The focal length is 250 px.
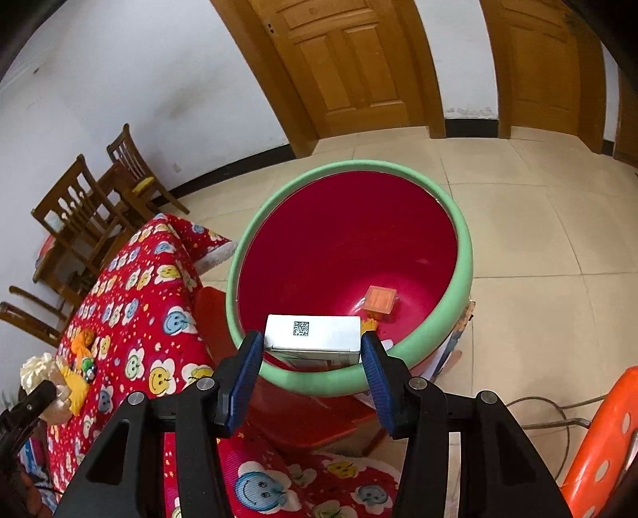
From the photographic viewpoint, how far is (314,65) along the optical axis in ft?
3.764

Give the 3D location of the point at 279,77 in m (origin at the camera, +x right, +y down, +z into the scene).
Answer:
(-0.207, -1.205, 1.163)

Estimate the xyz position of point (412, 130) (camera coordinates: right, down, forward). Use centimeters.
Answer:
(63.8, -90.7, 129.9)

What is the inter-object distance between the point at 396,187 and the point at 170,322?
0.269 metres

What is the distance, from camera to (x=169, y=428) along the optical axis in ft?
0.198

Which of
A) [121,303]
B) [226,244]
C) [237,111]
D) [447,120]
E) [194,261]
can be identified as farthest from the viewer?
[237,111]

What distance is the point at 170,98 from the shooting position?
4.016 ft

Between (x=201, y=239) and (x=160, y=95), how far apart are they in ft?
5.427

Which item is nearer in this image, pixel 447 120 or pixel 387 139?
pixel 447 120

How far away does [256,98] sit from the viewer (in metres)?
1.227

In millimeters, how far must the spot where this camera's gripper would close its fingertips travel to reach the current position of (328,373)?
33

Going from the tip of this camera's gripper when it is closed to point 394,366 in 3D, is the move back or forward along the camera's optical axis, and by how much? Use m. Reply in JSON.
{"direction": "back", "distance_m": 0.043}

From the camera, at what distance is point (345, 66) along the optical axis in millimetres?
1115

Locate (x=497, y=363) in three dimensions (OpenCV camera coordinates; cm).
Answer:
(49.8, 24.7, 49.4)

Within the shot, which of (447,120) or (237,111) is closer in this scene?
(447,120)

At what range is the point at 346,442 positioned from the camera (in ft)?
1.677

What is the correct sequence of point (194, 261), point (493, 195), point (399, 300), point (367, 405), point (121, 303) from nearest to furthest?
point (121, 303) < point (367, 405) < point (399, 300) < point (194, 261) < point (493, 195)

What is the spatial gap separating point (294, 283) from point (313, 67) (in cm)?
153.8

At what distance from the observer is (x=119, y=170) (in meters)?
1.086

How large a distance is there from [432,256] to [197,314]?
30.1 centimetres

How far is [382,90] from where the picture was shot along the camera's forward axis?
3.919 ft

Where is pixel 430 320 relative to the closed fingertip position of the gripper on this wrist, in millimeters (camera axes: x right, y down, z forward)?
(70, -7, 6)

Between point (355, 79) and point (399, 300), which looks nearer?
point (399, 300)

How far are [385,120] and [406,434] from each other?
5.695 feet

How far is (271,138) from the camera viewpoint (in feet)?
4.850

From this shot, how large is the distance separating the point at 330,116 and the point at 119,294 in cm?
165.0

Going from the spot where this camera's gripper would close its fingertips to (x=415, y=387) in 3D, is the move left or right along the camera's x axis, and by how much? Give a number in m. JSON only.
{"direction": "right", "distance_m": 0.033}
